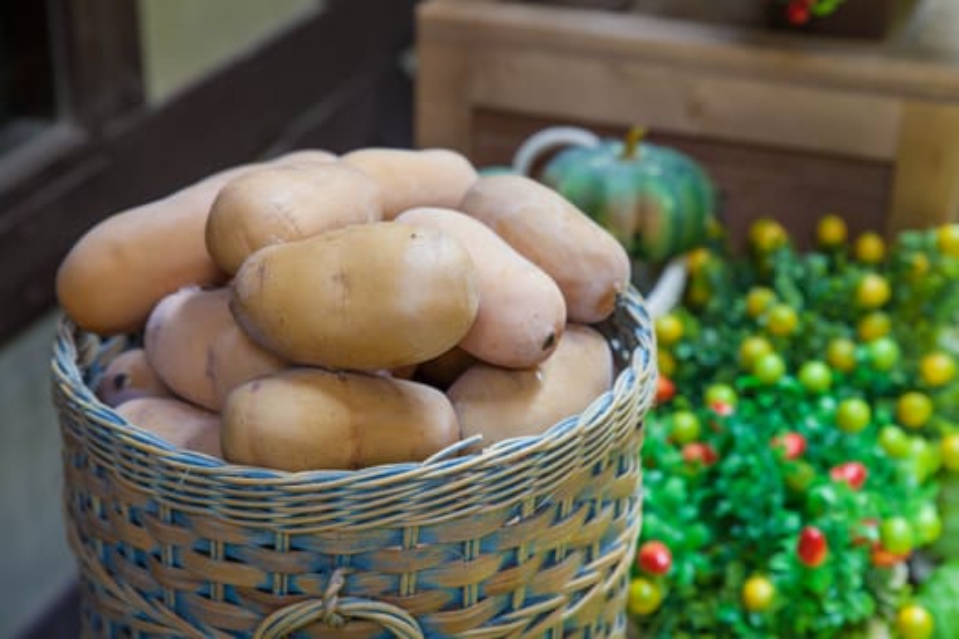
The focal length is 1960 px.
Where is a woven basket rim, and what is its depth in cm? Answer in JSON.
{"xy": [342, 477], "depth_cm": 109.1}
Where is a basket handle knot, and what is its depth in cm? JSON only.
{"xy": [333, 601], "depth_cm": 111.8}
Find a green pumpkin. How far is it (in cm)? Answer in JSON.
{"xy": [638, 194], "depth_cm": 178.1}
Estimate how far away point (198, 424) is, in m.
1.197
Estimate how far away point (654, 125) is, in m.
1.961
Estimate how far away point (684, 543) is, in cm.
144.5
